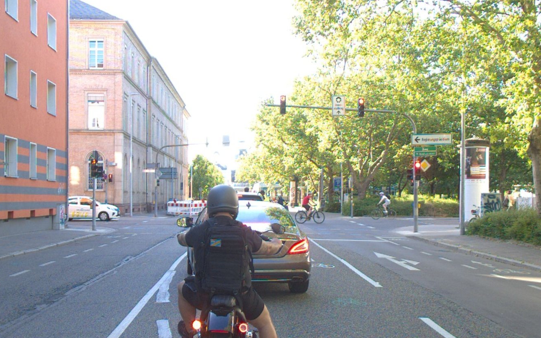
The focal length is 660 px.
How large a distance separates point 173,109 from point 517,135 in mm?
61715

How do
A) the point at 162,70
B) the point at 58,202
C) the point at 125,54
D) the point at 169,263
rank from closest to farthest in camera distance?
the point at 169,263 → the point at 58,202 → the point at 125,54 → the point at 162,70

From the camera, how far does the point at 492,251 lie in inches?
756

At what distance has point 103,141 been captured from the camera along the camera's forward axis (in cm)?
4805

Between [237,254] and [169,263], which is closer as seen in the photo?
[237,254]

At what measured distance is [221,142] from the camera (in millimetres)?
51838

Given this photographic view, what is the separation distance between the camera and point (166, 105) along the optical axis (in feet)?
240

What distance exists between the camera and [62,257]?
1705 cm

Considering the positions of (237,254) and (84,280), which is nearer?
(237,254)

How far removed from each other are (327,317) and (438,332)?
1422 millimetres

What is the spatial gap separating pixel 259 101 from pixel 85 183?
1244 inches

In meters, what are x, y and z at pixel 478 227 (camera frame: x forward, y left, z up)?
(25.79, -8.09, -2.19)

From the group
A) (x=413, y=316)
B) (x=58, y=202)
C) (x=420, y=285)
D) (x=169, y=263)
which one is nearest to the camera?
(x=413, y=316)

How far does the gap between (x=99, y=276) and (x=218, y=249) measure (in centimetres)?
894

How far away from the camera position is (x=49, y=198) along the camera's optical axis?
28.1 m

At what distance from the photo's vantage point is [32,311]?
8.96 m

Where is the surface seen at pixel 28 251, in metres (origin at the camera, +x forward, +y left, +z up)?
(18.41, 6.83, -2.22)

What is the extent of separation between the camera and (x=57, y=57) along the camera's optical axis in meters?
29.6

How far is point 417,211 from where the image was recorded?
172 feet

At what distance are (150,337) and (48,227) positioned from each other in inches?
901

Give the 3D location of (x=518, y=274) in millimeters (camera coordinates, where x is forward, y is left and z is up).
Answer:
(14186, -5315, -2146)

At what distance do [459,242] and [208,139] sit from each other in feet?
105

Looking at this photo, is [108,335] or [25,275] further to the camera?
[25,275]
